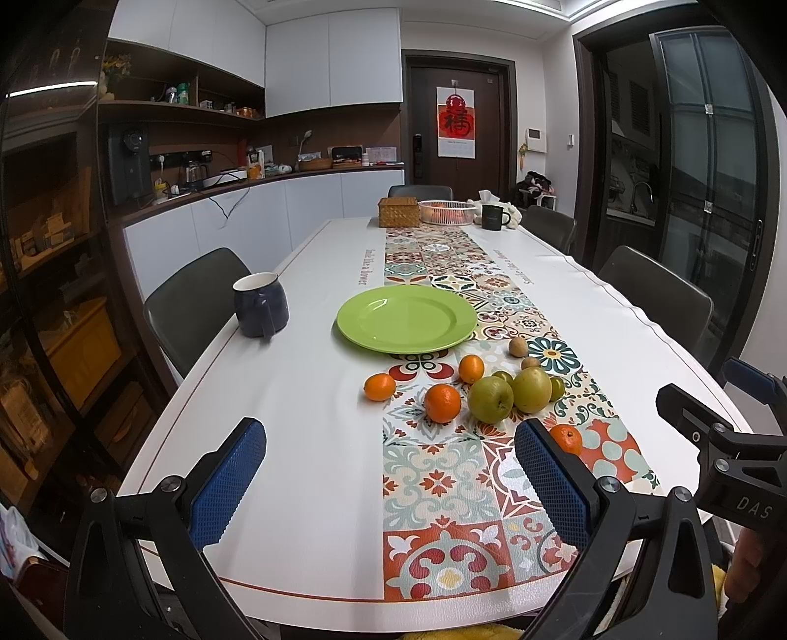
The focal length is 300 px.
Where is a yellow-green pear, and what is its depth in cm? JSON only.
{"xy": [531, 389], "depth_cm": 29.3}
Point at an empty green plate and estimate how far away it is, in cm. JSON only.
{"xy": [407, 319], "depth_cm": 48.9}
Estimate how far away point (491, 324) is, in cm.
48.0
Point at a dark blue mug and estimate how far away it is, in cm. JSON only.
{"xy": [259, 304], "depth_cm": 41.6}
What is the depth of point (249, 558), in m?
0.177
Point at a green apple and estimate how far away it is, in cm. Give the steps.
Location: (490, 399)
Endpoints: (488, 424), (492, 376)
Apparent span = √((492 - 488)² + (424 - 376)²) = 48 px
Physical span ≈ 4.9 cm
Distance from the camera = focal length × physical span / apparent span = 300 × 4.9 / 48 = 30.6 cm
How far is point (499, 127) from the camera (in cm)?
209.1
